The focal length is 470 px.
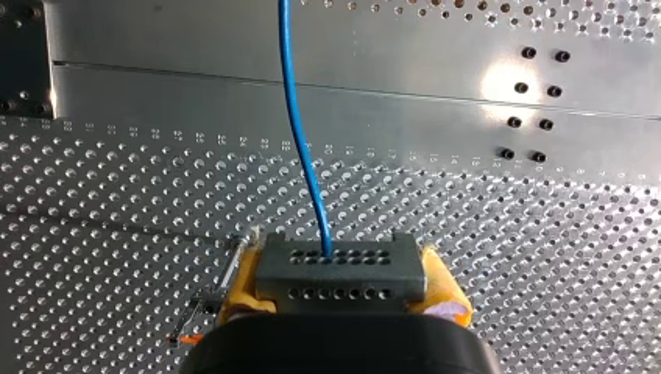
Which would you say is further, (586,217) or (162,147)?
(586,217)

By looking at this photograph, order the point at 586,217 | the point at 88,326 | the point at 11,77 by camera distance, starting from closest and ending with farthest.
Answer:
the point at 11,77 → the point at 586,217 → the point at 88,326

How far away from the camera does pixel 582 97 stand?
426 mm

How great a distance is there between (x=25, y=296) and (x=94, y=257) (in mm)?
89

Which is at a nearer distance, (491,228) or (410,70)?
(410,70)

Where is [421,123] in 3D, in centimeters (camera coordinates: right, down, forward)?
(8.2, -7.0, 43.3)

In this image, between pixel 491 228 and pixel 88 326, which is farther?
pixel 88 326

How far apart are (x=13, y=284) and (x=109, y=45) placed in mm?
267

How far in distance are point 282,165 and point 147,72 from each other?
0.145 metres

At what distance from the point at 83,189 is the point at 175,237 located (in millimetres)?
96

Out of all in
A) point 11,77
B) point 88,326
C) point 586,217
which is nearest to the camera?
point 11,77

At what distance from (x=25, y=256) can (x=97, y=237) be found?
77 mm

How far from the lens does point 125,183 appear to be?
0.448 meters

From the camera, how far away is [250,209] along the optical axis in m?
0.458

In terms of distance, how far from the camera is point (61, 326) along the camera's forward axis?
1.627ft

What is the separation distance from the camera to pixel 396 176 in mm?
448

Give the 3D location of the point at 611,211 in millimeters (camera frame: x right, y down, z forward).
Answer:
(273, 11, 461)

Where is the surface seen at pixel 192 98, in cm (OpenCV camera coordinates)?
(-12.6, -9.1, 42.4)

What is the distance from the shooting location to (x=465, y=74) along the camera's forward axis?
419 millimetres

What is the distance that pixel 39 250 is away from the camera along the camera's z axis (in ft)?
1.538

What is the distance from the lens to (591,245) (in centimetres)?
47.5

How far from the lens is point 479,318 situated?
498mm

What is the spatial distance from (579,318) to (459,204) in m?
0.187
